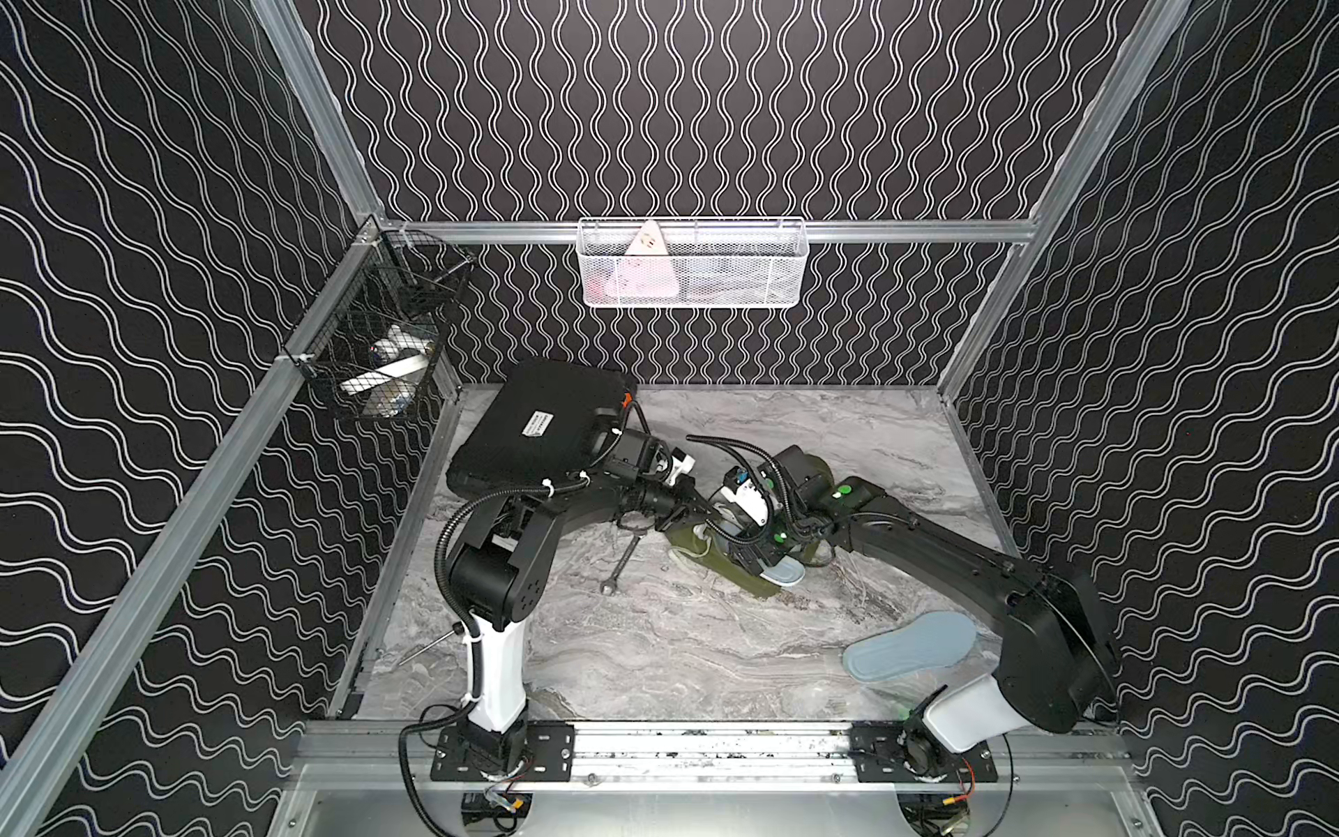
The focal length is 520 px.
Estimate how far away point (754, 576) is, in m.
0.769
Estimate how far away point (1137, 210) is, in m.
0.753
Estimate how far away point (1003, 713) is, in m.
0.529
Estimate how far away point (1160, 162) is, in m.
0.719
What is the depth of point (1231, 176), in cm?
61.8
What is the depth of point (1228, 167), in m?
0.619
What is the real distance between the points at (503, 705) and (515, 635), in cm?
11.2
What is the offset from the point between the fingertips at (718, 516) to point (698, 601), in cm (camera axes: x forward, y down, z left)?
-0.8, 14.7, 3.6
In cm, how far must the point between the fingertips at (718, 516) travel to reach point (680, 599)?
16.0
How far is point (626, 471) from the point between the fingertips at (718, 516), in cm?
20.6
